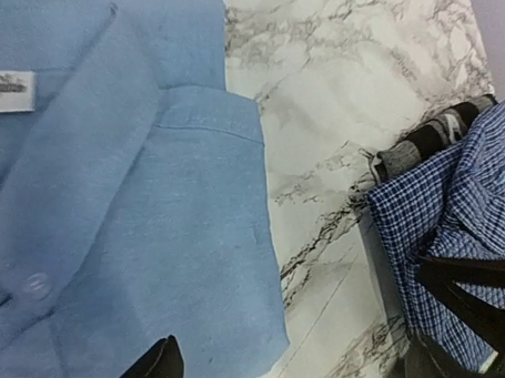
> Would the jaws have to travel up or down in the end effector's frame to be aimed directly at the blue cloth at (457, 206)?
Down.
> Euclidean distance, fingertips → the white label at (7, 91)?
15.1 centimetres.
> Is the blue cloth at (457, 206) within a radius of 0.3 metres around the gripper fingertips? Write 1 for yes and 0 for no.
1
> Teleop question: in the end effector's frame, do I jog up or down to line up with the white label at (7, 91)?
Up.
